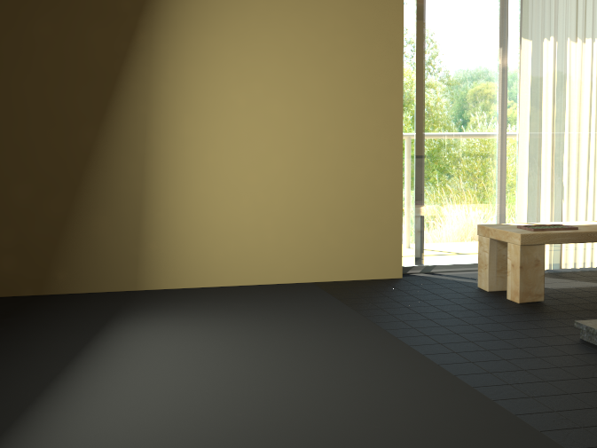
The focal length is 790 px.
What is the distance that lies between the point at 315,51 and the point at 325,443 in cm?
315

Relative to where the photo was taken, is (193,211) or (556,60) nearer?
(193,211)

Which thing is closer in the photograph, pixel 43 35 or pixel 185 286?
pixel 43 35

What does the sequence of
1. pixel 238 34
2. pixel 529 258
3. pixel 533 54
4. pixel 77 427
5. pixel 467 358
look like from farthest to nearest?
pixel 533 54 > pixel 238 34 > pixel 529 258 > pixel 467 358 > pixel 77 427

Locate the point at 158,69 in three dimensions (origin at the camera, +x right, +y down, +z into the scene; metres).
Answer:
(-0.87, -0.96, 4.83)

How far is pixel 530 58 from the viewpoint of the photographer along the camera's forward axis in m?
5.40

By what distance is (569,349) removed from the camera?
3.58 metres

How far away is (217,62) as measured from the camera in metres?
4.91

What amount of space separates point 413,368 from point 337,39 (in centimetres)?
256

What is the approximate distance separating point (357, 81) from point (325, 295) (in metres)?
1.44

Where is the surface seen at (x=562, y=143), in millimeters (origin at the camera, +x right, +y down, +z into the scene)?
(1844, -565, 5537)

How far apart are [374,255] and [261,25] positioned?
5.56 ft

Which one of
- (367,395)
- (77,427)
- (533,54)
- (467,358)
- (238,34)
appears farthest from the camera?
(533,54)

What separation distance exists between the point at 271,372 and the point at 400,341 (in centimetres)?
77

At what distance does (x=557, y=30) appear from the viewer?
543 centimetres

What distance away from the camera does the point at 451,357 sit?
3.43m

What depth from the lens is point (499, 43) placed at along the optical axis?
5560 mm

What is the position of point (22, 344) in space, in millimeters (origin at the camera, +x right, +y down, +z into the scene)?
(-1280, 560, 3634)

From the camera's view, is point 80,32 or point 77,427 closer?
point 77,427

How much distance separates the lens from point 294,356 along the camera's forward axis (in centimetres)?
345

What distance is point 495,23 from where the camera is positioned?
5544 millimetres

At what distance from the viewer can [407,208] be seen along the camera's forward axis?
5521 millimetres

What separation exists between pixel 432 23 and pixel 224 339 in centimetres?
286
